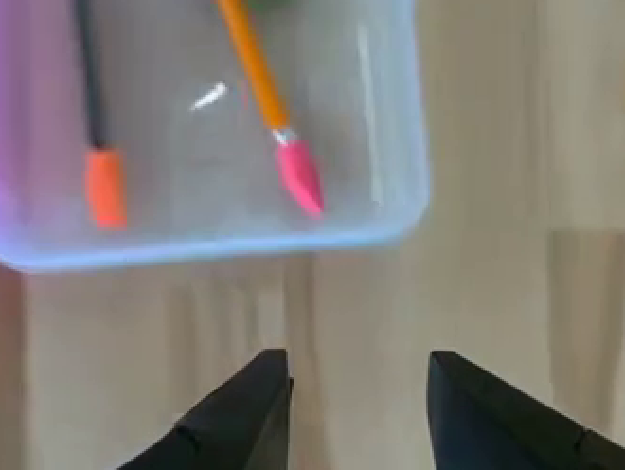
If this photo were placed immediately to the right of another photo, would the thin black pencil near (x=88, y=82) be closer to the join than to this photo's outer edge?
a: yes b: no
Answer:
a
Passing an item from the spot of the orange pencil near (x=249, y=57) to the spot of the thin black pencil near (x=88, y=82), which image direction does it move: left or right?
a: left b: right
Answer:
a
